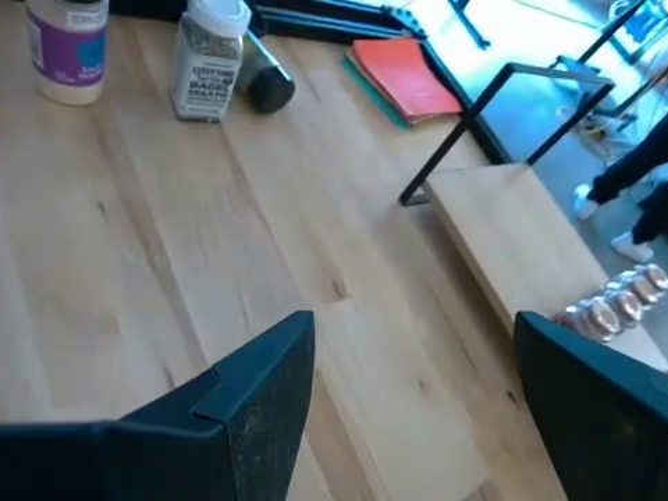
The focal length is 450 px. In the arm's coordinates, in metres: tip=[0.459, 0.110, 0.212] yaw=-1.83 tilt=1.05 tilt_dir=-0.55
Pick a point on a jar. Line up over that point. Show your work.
Jar: at (67, 22)
Going straight down, the gripper lands at: (223, 472)
Offset right in the picture ≈ -0.170 m
Offset up in the picture ≈ 0.251 m
Picture right, in the arm's axes = (cos(yaw), sin(yaw)) = (cos(-1.83), sin(-1.83)) = (-0.256, -0.967)
Picture up, in the arm's axes = (-sin(yaw), cos(yaw)) = (0.967, -0.256)
Move = offset right × picture right + offset up × picture up = -0.170 × (-0.256, -0.967) + 0.251 × (0.967, -0.256) = (0.286, 0.100) m
Target = tip + move = (0.459, 0.110) + (0.286, 0.100) = (0.745, 0.210) m
Distance to move = √(0.286² + 0.100²) = 0.303 m
Already lined up (within 0.02 m)? 0.303 ≥ 0.02, so no
